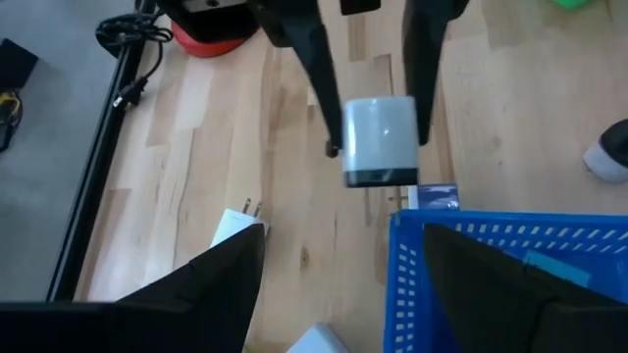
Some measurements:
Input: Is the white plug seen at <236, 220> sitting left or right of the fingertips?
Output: left
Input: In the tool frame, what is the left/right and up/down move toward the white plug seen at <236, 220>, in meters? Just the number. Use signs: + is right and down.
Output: -0.080, 0.073
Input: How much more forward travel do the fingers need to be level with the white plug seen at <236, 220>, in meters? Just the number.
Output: 0.151
